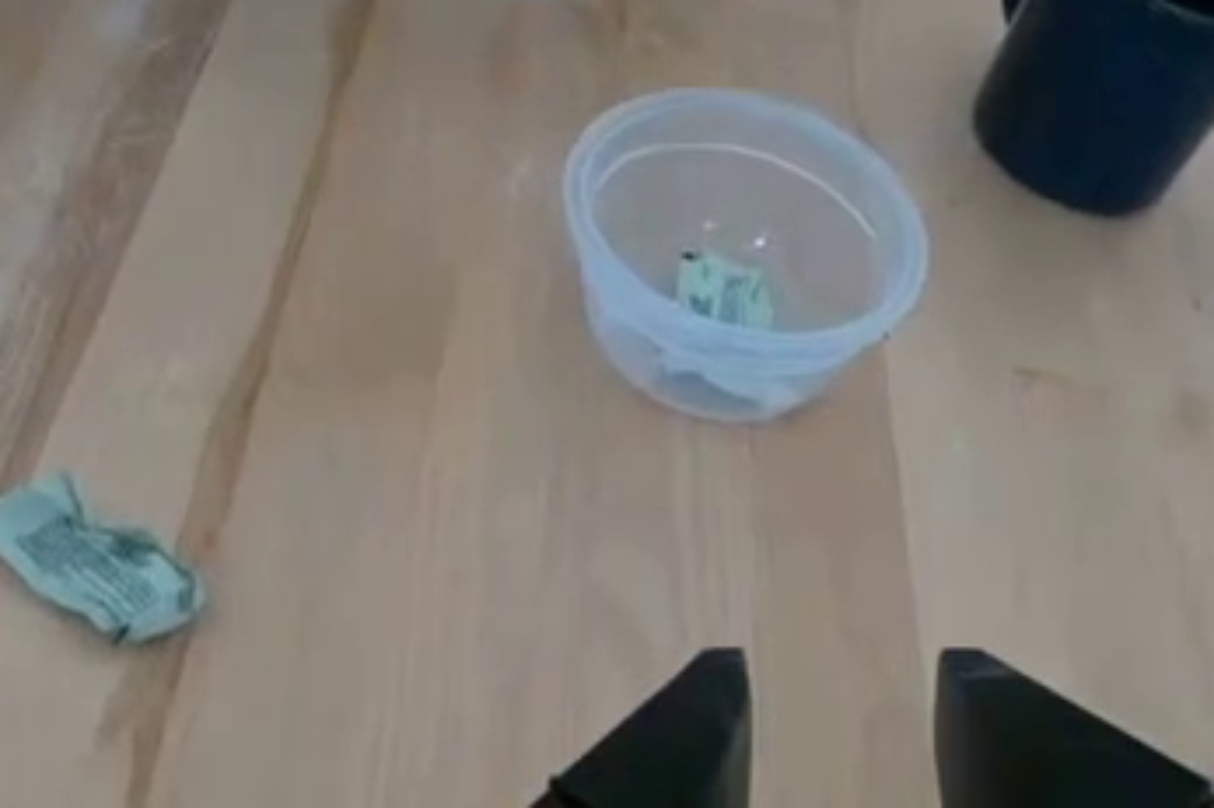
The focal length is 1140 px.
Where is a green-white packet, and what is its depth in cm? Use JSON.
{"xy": [96, 564], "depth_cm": 26.5}
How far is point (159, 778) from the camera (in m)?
0.247
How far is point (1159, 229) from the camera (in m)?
0.453
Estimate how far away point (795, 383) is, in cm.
31.5
